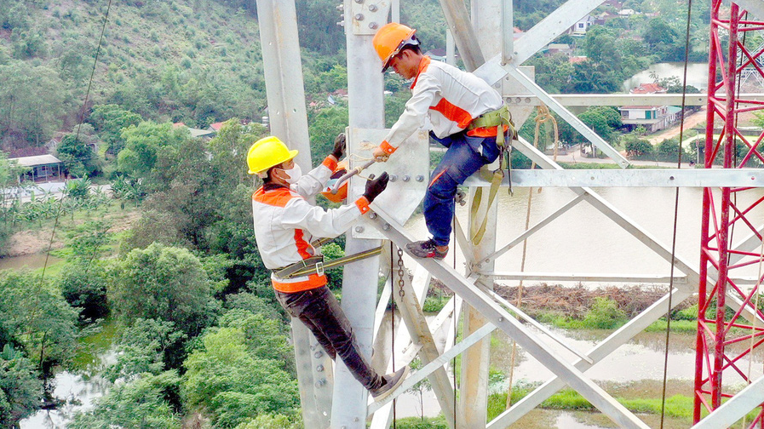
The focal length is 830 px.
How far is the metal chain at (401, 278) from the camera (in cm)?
530.1
